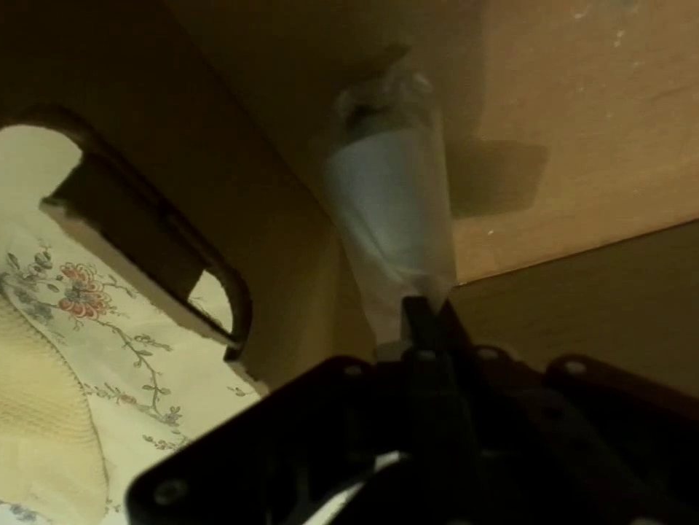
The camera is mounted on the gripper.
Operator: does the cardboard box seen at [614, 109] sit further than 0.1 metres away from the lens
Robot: yes
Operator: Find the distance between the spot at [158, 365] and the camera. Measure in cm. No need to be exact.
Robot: approximately 35 centimetres
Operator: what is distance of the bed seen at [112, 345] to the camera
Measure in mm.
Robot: approximately 343 millimetres
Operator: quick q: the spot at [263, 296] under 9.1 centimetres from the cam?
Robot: no
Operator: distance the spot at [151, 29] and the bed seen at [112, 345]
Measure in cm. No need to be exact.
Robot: approximately 22 centimetres
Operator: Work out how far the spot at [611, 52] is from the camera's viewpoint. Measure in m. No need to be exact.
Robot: approximately 0.18 metres
